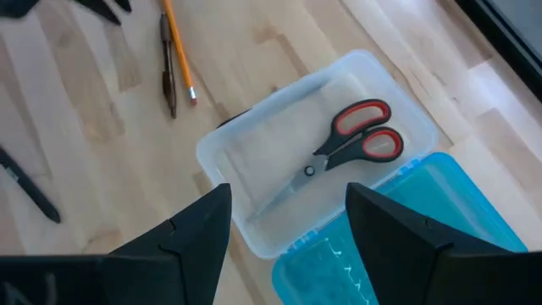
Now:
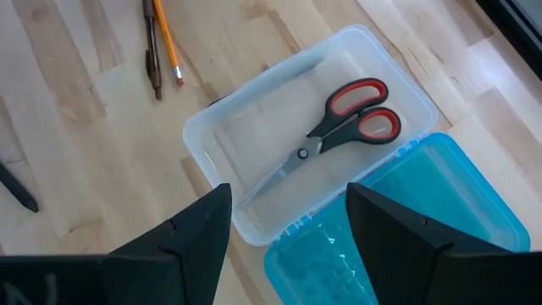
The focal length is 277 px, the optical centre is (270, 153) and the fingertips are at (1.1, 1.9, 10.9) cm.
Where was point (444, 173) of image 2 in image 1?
[445, 190]
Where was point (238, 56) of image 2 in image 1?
[248, 77]
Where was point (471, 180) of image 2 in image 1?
[471, 198]
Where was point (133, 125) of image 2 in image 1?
[149, 142]
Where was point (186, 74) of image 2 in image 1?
[200, 95]
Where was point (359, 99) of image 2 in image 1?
[363, 119]
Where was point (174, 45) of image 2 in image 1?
[188, 66]
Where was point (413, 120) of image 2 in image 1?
[415, 139]
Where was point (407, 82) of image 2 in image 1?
[410, 103]
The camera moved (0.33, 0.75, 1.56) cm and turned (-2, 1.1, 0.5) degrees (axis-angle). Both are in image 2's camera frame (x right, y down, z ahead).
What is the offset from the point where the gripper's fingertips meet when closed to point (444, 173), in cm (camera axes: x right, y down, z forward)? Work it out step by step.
Same point in image 1: (445, 190)
Lens distortion: small
Without the rotation = (445, 190) rotated by (2, -1.1, -0.5) degrees = (437, 178)
Shift in x = 437 - 444 = -7 px, too small to triangulate
Depth ≈ 28.2 cm
Right of the camera ≈ 17.9 cm
Down from the camera ≈ 2.1 cm
From the fingertips = (right, down, depth) - fingertips = (17.9, 2.1, 28.2) - (1.1, 1.9, 10.9) = (16.8, 0.2, 17.3) cm
Between the fingers? no
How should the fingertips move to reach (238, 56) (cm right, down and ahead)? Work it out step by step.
Same point in image 1: (248, 77)
Lens distortion: small
Without the rotation = (248, 77) rotated by (2, -1.1, -0.5) degrees = (242, 67)
Shift in y = 67 - 56 = 11 px
Pixels from centre = 67 - 153 = -86 px
Depth = (focal length * move down - pixels from centre * move ahead) / shift = (277 * 0.75 - (-86) * 1.56) / 11 = (207.75 - (-134.16)) / 11 = 341.91 / 11 = 31.1 cm
Right of the camera = (x - centre x) * depth / focal length = (238 - 270) * 31.1 / 277 = -3.6 cm
Down from the camera = (y - centre y) * depth / focal length = (56 - 153) * 31.1 / 277 = -10.9 cm
From the fingertips = (right, down, depth) - fingertips = (-3.6, -10.9, 31.1) - (1.1, 1.9, 10.9) = (-4.7, -12.8, 20.2) cm
Between the fingers? no
